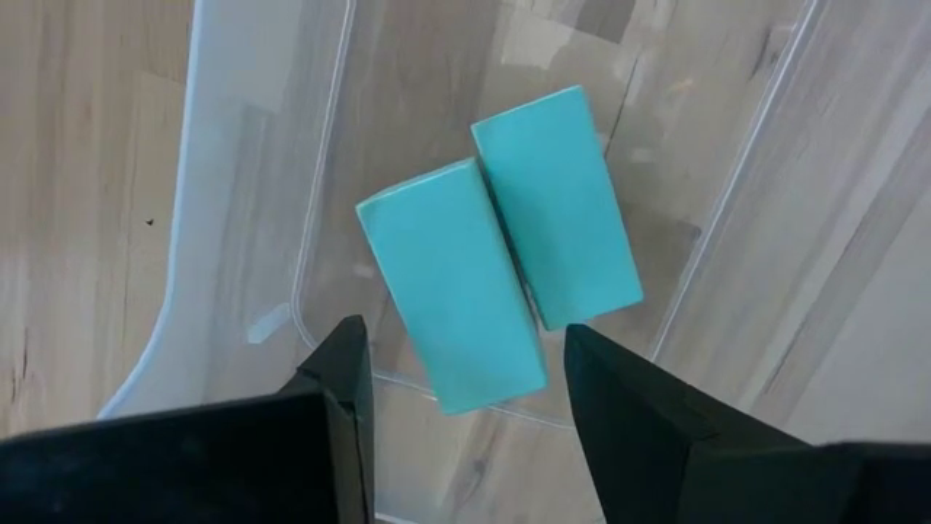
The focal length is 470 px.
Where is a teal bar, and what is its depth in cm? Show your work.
Pixel: (428, 219)
Opposite edges: (413, 180), (497, 402)
Size in pixels = √((497 - 413)² + (402 - 180)²) = 237 px
True size ≈ 5.8 cm
Depth = focal length × true size / size in pixels = 470 × 5.8 / 237 = 11.5 cm
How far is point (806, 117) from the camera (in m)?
0.13
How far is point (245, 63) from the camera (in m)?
0.13
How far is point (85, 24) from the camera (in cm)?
13.1
